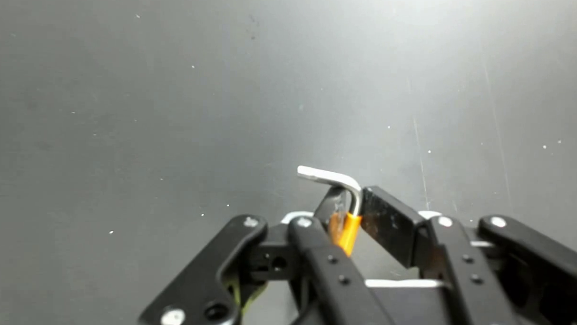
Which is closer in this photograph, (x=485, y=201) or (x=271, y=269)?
(x=271, y=269)

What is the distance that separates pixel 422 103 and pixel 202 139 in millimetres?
183

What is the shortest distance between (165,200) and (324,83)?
0.160 metres

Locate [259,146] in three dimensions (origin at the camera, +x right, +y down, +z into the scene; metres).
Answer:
(-0.023, -0.013, 0.285)

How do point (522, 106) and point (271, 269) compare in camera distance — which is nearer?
point (271, 269)

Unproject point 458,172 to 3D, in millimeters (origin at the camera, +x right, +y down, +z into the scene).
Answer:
(141, 9, 287)

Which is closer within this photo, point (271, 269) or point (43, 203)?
point (271, 269)

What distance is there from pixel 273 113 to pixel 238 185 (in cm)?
6.6

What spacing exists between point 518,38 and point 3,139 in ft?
1.397

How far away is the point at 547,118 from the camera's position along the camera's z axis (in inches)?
11.43

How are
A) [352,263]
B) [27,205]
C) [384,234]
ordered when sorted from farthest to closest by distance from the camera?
[27,205], [384,234], [352,263]

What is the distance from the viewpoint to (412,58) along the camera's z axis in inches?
11.34

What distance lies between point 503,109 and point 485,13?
82 mm

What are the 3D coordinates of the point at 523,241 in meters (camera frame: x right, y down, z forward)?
(0.075, 0.025, 0.111)

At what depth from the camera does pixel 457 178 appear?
0.287 m

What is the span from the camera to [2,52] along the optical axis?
0.280 metres

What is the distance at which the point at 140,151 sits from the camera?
282mm

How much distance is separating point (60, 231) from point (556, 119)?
41.7 centimetres

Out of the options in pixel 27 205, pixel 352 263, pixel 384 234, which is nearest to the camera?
pixel 352 263

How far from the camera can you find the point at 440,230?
115 mm

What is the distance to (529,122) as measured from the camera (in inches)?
11.42

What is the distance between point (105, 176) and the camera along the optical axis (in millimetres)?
281

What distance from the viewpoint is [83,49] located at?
11.08 inches
